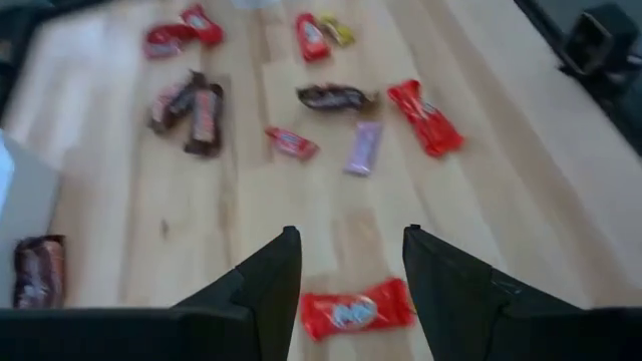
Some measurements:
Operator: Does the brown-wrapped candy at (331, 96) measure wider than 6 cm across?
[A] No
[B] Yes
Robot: [A] No
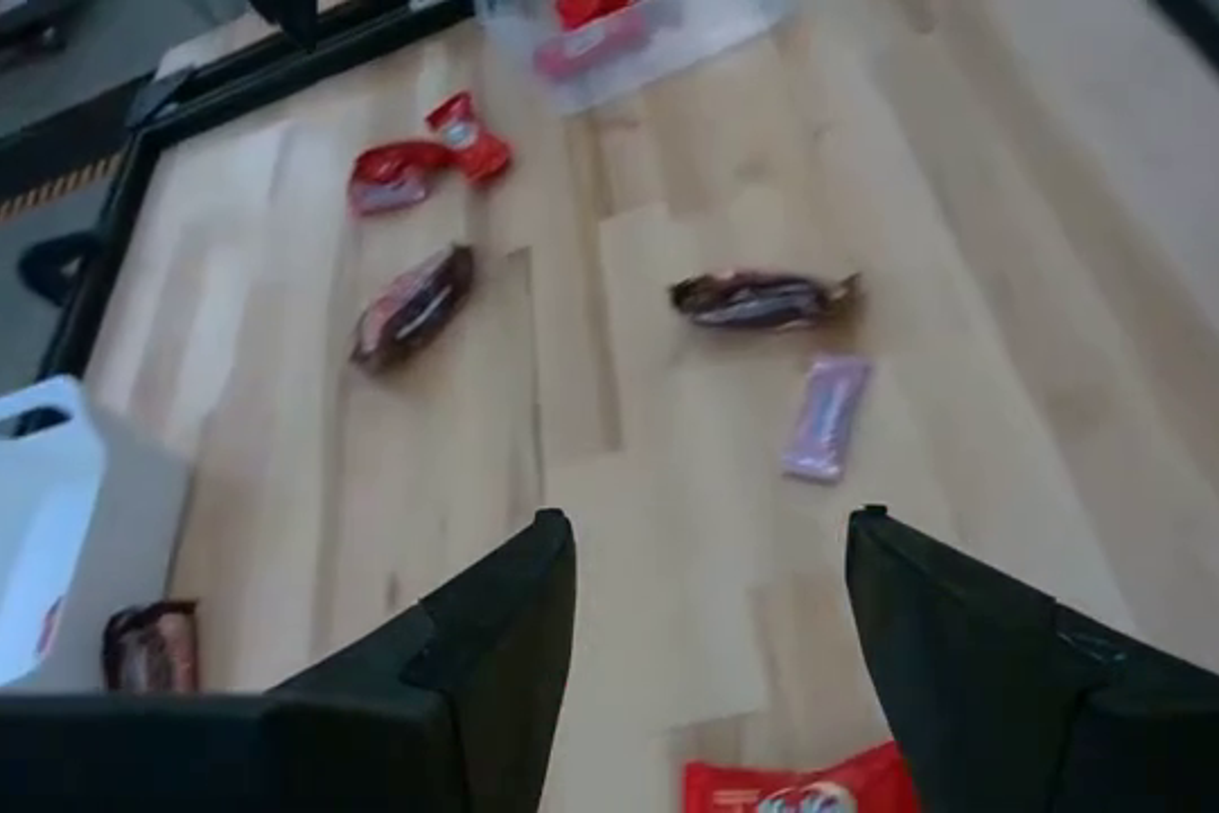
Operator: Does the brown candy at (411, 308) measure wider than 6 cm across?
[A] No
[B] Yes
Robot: [A] No
